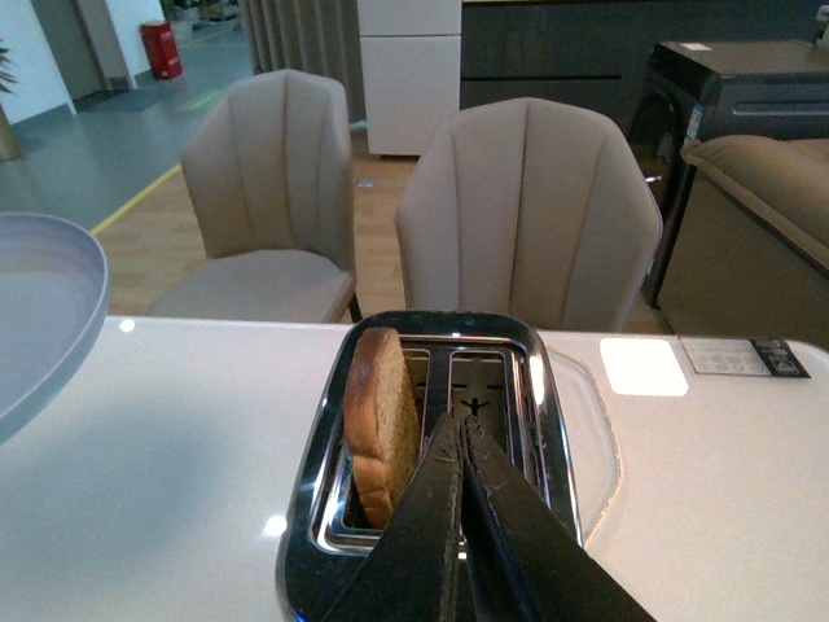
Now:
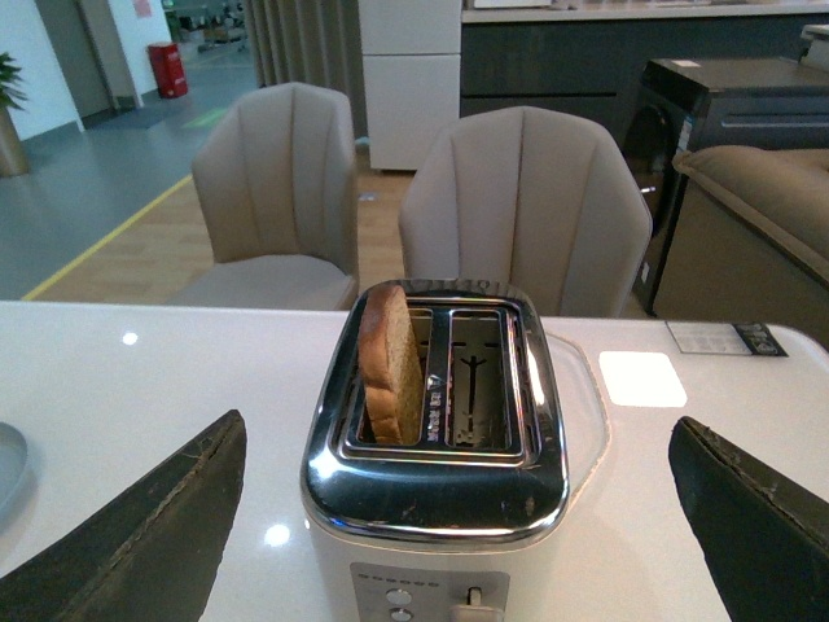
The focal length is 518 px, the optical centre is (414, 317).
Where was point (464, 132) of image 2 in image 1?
[465, 126]
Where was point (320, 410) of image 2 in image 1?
[301, 482]
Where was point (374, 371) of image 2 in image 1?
[362, 441]
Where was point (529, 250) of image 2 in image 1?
[532, 250]
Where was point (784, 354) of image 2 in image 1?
[806, 375]
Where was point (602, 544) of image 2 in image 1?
hidden
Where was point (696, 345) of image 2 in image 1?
[711, 364]
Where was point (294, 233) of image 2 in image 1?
[289, 228]
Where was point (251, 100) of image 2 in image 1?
[243, 88]
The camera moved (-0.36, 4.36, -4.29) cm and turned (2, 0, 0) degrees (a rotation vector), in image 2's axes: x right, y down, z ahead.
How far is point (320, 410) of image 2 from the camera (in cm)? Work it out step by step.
In image 1: (301, 482)
Lens distortion: small
With the camera's turn undone = (301, 482) rotated by (-2, 0, 0) degrees = (300, 502)
Parallax in y = 502 − 410 = 92 px
Pixels from centre = 502 − 317 = 185 px
Depth = (focal length × move down − pixels from centre × move ahead) ÷ parallax = (518 × 4.36 − 185 × (-4.29)) ÷ 92 = (2258.48 − (-793.65)) ÷ 92 = 3052.13 ÷ 92 = 33.2 cm
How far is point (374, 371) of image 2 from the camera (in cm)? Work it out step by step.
In image 1: (362, 441)
Lens distortion: small
With the camera's turn undone = (362, 441) rotated by (-2, 0, 0) degrees = (362, 460)
Parallax in y = 460 − 371 = 89 px
Pixels from centre = 460 − 317 = 143 px
Depth = (focal length × move down − pixels from centre × move ahead) ÷ parallax = (518 × 4.36 − 143 × (-4.29)) ÷ 89 = (2258.48 − (-613.47)) ÷ 89 = 2871.95 ÷ 89 = 32.3 cm
